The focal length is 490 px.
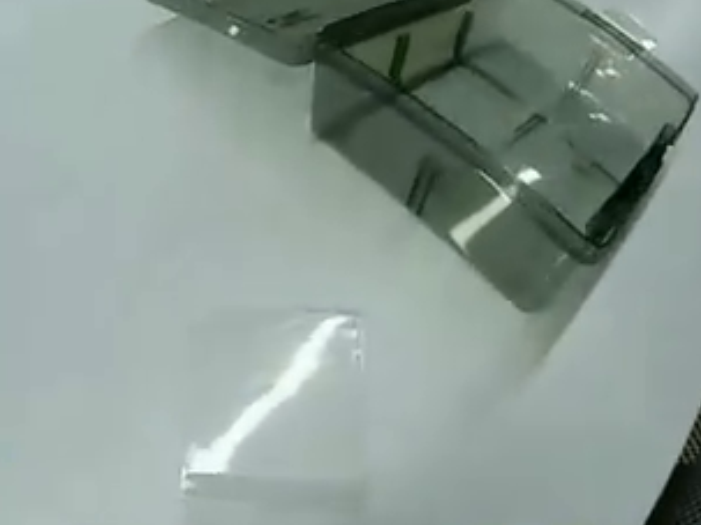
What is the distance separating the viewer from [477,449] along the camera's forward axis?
135mm

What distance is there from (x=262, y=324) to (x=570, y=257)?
9.4cm

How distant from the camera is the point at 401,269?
16.3 cm

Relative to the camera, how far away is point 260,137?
0.19 m

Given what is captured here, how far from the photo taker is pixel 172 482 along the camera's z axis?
0.383ft

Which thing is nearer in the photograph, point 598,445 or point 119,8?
point 598,445

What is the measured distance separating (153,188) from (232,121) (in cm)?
4.4

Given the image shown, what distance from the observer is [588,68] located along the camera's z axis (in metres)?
0.23

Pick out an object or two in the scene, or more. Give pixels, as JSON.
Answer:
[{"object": "clear divider", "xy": [281, 396]}]

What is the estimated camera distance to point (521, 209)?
0.432 ft

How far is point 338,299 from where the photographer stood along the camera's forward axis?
154mm

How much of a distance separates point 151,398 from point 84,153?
0.11 meters

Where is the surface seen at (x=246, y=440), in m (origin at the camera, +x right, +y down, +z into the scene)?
(-0.029, 0.049, 0.126)

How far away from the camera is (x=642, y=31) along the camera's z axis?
333 mm

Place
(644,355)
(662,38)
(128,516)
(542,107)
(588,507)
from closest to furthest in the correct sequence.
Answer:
(128,516)
(588,507)
(644,355)
(542,107)
(662,38)

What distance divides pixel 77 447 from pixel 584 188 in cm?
22.0

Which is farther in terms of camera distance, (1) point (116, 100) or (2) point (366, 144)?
(1) point (116, 100)

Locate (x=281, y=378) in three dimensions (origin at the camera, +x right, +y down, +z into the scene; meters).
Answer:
(-0.020, 0.033, 0.138)
